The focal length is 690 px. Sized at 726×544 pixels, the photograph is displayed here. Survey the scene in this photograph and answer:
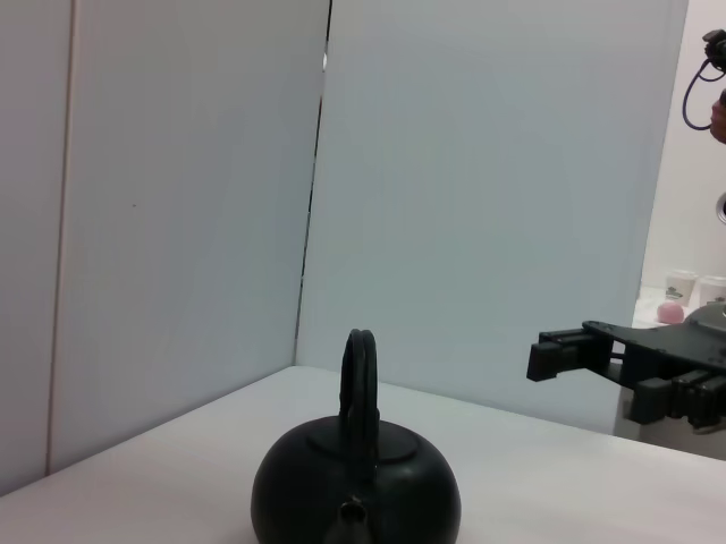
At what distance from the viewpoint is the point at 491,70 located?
2.613ft

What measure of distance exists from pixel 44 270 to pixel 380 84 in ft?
1.582

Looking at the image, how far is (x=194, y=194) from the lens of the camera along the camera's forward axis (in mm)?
657

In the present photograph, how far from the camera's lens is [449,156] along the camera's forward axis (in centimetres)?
82.2

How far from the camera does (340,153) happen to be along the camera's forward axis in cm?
87.2

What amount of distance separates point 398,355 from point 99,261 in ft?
1.383

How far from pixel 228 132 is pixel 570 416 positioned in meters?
0.493

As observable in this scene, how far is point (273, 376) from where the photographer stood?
85.4 cm

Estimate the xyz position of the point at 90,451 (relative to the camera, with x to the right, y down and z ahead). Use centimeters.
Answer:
(-22.2, 14.9, 58.4)

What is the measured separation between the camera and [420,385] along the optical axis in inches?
33.92

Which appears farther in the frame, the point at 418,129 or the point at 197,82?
the point at 418,129

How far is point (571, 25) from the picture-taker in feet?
2.501

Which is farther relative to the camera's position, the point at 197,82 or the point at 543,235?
the point at 543,235

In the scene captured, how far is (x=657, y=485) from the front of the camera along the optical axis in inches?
25.19

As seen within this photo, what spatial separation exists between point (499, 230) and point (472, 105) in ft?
0.488

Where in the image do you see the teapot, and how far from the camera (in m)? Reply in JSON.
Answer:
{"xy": [357, 489], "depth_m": 0.362}

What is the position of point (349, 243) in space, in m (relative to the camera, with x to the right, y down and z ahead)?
(-0.007, -0.040, 0.880)

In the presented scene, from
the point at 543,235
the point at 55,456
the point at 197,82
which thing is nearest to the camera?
the point at 55,456
